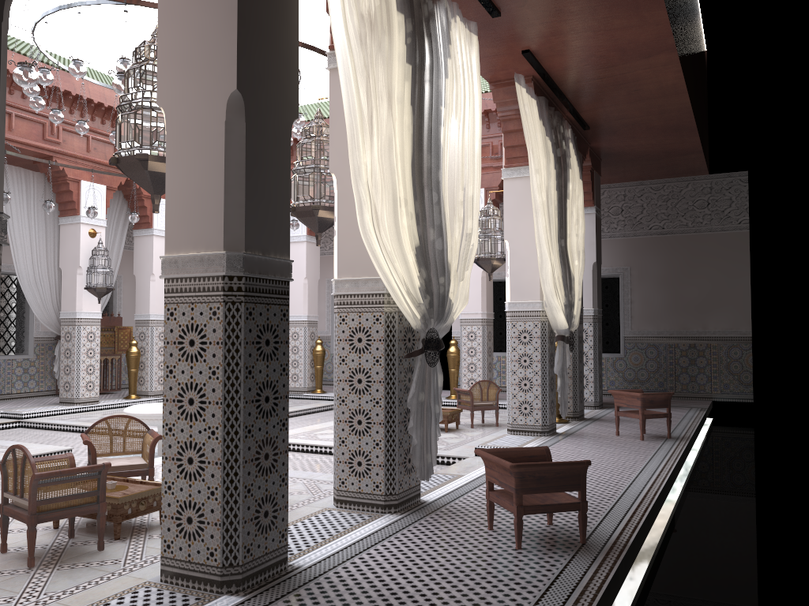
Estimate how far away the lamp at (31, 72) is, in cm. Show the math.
Endpoints: (34, 50), (32, 99)
Actual size: about 24.2 cm
Size in pixels = sqrt((34 - 32)^2 + (99 - 50)^2) = 49 px
Focal length: about 700 px
Distance from the camera = focal length * actual size / size in pixels = 700 * 24.2 / 49 = 345.7 cm
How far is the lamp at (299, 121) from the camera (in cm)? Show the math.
Endpoints: (300, 109), (292, 138)
Actual size: about 18.4 cm
Size in pixels = sqrt((300 - 292)^2 + (138 - 109)^2) = 30 px
Distance from the camera = focal length * actual size / size in pixels = 700 * 18.4 / 30 = 429.3 cm
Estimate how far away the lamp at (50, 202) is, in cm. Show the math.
Endpoints: (49, 161), (43, 208)
Actual size: about 32.7 cm
Size in pixels = sqrt((49 - 43)^2 + (208 - 161)^2) = 47 px
Distance from the camera = focal length * actual size / size in pixels = 700 * 32.7 / 47 = 487.0 cm
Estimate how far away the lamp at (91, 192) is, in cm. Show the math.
Endpoints: (91, 171), (95, 218)
Actual size: about 33.9 cm
Size in pixels = sqrt((95 - 91)^2 + (218 - 171)^2) = 47 px
Distance from the camera = focal length * actual size / size in pixels = 700 * 33.9 / 47 = 504.9 cm
